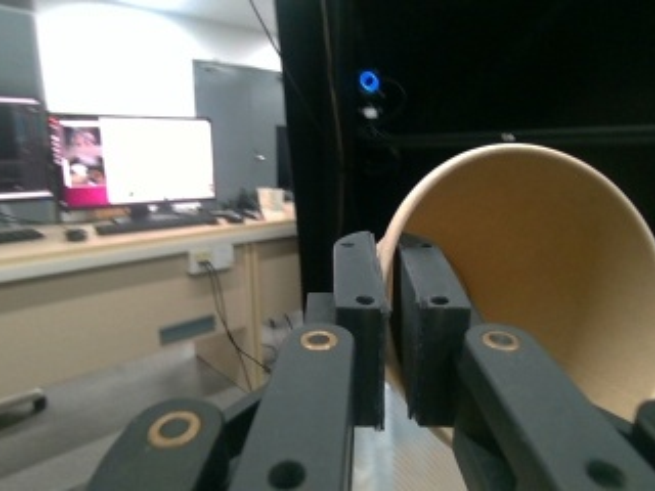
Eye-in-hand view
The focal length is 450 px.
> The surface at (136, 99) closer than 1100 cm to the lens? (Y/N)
Y
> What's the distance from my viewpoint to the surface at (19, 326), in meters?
1.291 m
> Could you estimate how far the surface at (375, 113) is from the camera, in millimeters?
1592 mm
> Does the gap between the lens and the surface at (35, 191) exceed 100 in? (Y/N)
N
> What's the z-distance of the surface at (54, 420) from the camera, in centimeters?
173.2 cm
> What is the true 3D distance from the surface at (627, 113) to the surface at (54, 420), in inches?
84.2 in
